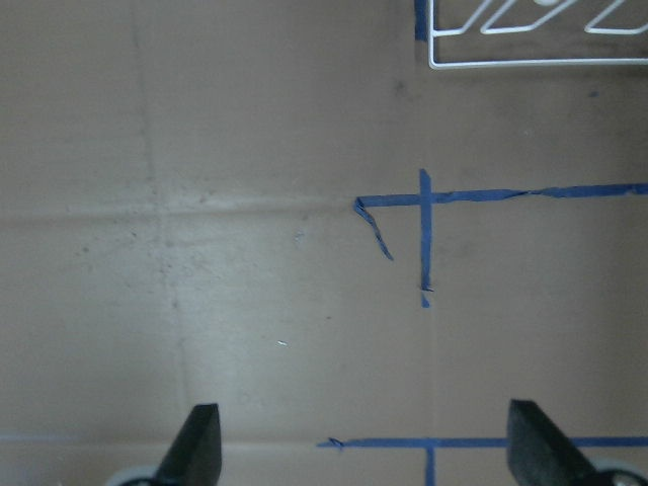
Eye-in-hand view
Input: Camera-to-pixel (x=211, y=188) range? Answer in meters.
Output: around 0.442m
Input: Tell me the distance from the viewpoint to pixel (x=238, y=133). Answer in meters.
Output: around 0.432m
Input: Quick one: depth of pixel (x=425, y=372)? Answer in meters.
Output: around 0.456m
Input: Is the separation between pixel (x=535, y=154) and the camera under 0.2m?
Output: no
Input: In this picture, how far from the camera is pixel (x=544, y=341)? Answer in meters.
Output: around 0.442m
